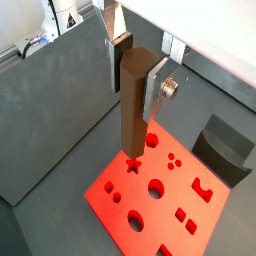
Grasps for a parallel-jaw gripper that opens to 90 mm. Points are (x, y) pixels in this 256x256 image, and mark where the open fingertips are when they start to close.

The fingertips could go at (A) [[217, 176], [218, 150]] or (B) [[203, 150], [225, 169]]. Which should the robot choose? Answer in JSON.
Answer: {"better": "A", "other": "too_narrow"}

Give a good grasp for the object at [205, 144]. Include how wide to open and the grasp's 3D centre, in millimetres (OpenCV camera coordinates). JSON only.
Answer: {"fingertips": [[222, 178], [225, 154]], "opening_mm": 55, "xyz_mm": [245, 69, 383]}

